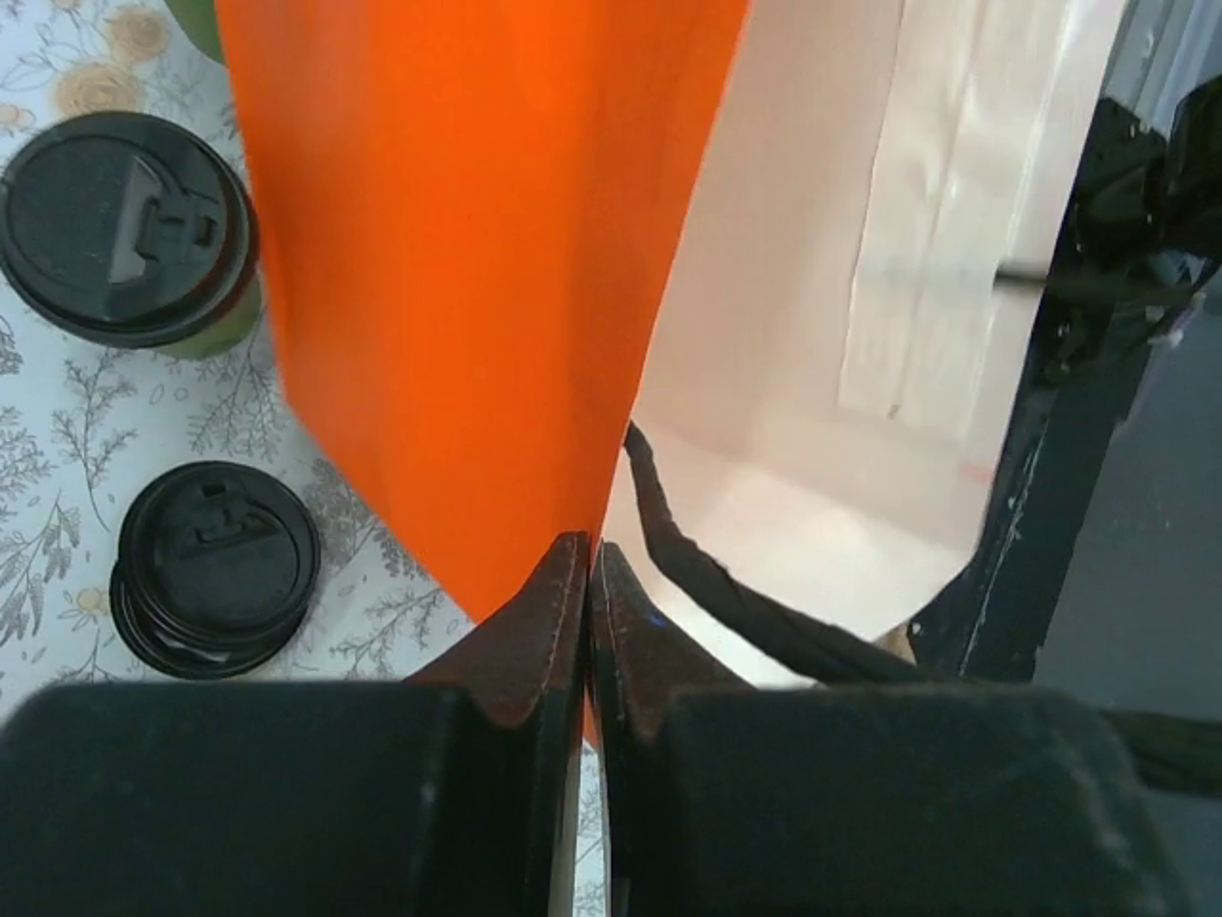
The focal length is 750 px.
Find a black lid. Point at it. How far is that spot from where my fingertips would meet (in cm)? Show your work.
Where the fingertips would meet: pixel (589, 556), depth ≈ 14.9 cm
Black lid: pixel (128, 247), depth ≈ 27.3 cm
Forward = object depth - fingertip depth = 27.3 - 14.9 = 12.4 cm
Right of the fingertips ≈ -17.1 cm
Down from the fingertips ≈ -9.8 cm
Straight-line distance = sqrt(forward^2 + right^2 + down^2) = sqrt(12.4^2 + (-17.1)^2 + (-9.8)^2) = 23.3 cm
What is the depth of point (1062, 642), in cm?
51.2
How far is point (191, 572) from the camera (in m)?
0.362
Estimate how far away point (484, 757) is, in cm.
3.9
